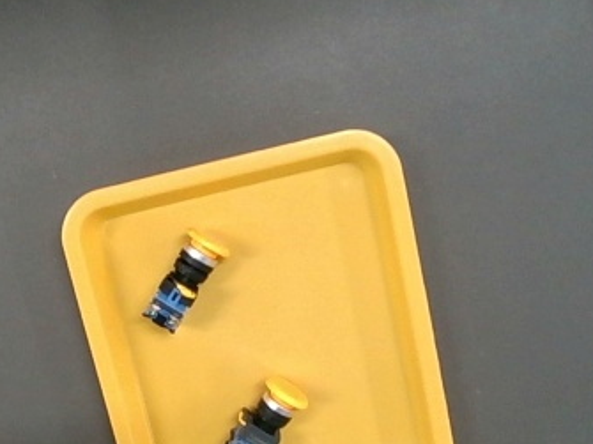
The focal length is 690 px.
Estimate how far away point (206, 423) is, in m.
0.583
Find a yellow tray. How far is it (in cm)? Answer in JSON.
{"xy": [314, 301], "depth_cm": 55.9}
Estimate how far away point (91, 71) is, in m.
0.537
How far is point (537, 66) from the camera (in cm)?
52.0
